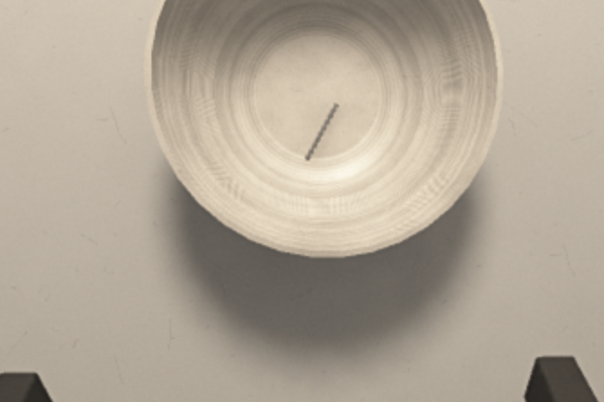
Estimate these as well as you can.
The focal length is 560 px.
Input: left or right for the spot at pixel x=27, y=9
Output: To center on the spot at pixel x=27, y=9, the arm must translate left.
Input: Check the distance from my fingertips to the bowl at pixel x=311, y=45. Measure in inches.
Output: The gap from the gripper tips to the bowl at pixel x=311, y=45 is around 9.7 in.
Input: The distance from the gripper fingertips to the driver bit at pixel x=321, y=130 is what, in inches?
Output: The driver bit at pixel x=321, y=130 is located 8.7 in from the end effector's fingertips.
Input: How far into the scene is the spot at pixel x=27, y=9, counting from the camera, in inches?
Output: From the viewpoint of this photo, the spot at pixel x=27, y=9 is 12.3 in away.
